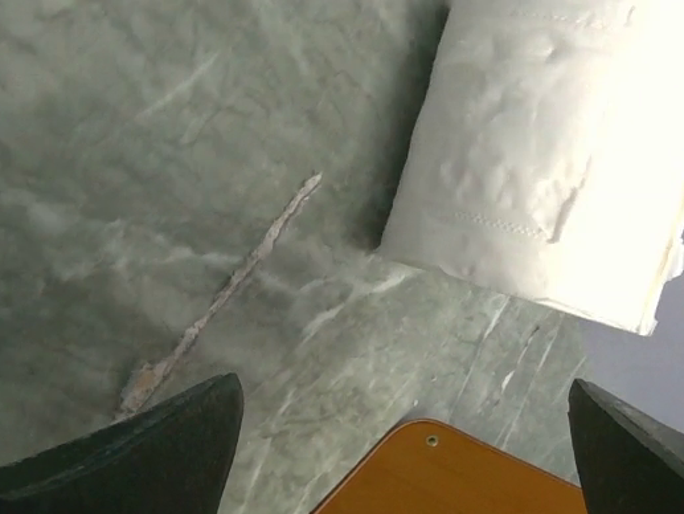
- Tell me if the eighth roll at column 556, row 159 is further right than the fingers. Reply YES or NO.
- YES
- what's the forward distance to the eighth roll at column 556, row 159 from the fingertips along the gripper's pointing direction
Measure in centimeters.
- 6.0 centimeters
